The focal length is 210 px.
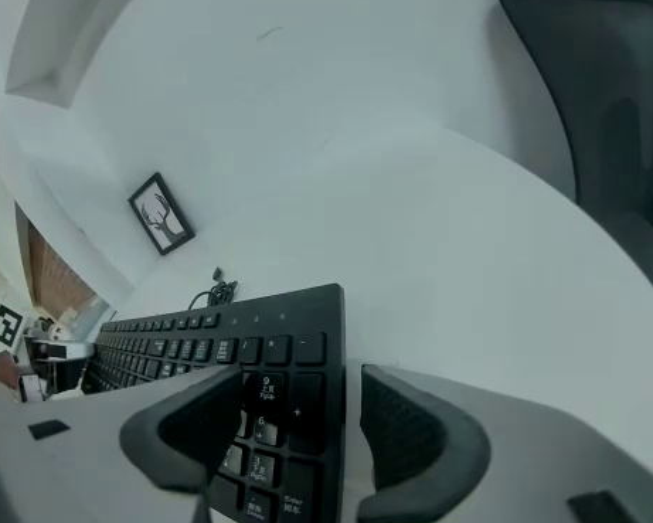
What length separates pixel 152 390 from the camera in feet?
0.20

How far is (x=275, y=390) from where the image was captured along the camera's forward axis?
0.321 ft

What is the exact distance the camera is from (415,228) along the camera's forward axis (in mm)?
174

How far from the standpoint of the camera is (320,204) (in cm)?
28.6

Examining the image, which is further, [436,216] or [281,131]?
[281,131]

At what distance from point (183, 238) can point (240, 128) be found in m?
0.33

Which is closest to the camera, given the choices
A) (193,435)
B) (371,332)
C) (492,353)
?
(193,435)

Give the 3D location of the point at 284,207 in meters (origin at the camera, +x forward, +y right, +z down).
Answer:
(0.338, -0.069, -0.088)

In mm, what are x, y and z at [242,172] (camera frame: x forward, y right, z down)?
(429, -182, -199)

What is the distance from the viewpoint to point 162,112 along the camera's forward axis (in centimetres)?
33.2

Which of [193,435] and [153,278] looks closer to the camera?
[193,435]

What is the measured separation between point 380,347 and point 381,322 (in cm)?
1.7

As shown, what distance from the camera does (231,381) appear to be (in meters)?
0.09

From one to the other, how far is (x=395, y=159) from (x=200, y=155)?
1.343 ft

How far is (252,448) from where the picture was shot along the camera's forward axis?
0.09 metres

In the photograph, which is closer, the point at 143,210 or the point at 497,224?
the point at 497,224

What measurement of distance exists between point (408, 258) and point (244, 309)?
11.9 centimetres

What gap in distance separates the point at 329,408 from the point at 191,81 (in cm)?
54.1

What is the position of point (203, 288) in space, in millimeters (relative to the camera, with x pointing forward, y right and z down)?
(260, -166, 37)

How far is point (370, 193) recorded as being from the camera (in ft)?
0.83

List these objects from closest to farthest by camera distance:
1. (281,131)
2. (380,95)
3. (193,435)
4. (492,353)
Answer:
1. (193,435)
2. (492,353)
3. (380,95)
4. (281,131)

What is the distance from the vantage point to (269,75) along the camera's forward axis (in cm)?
30.2

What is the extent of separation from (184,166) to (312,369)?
53.8cm
